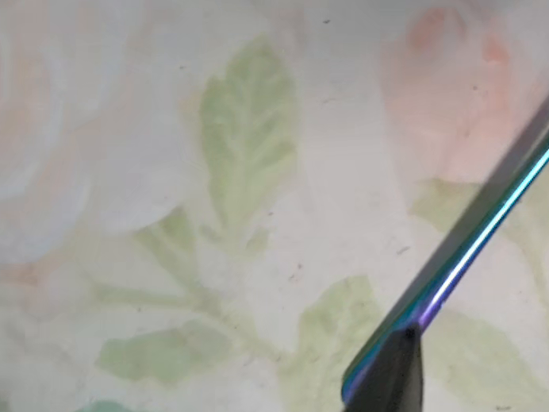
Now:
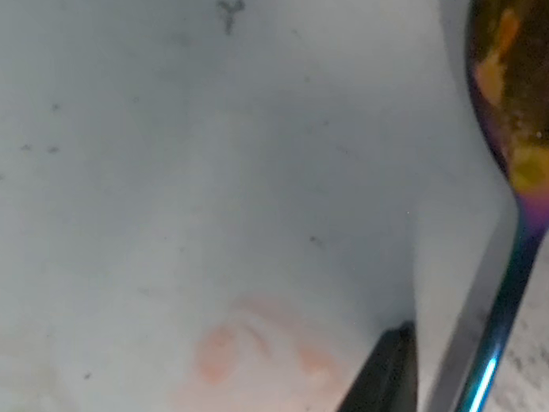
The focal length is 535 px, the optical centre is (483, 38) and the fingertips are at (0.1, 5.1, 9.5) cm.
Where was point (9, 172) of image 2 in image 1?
out of view
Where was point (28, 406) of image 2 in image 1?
[273, 34]
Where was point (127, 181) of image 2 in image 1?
out of view
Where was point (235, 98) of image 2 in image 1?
out of view
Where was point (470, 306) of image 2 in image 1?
out of view
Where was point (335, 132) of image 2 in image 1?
out of view
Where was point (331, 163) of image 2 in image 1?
out of view
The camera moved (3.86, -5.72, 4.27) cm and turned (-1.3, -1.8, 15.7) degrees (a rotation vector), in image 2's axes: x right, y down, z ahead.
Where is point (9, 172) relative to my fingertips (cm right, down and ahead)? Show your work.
Same point in image 1: out of view, so can't triangulate
Depth by eye ≈ 9.3 cm
Right of the camera = (x − centre x) × depth ÷ focal length = (9 − 483) × 9.3 ÷ 535 = -8.2 cm
Down from the camera = (y − centre y) × depth ÷ focal length = (172 − 38) × 9.3 ÷ 535 = 2.3 cm
From the fingertips = (right, down, depth) − fingertips = (-8.2, 2.3, 9.3) − (0.1, 5.1, 9.5) = (-8.3, -2.8, -0.2) cm
If I closed now, would that point be between the fingertips? no
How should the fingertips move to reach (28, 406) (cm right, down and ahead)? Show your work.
Same point in image 1: (273, 34)
Lens distortion: small
Without the rotation = (273, 34) rotated by (1.3, 1.8, -15.7) degrees = (297, 76)
Parallax in y = 76 − 406 = -330 px
Pixels from centre = 76 − 38 = 38 px
Depth = (focal length × move down − pixels from centre × move ahead) ÷ parallax = (535 × (-5.72) − 38 × 4.27) ÷ (-330) = (-3060.2 − 162.26) ÷ (-330) = -3222.46 ÷ (-330) = 9.8 cm
Right of the camera ≈ -8.4 cm
Down from the camera ≈ 6.3 cm
From the fingertips = (right, down, depth) − fingertips = (-8.4, 6.3, 9.8) − (0.1, 5.1, 9.5) = (-8.5, 1.2, 0.3) cm
If I closed now, would that point be between the fingertips? no
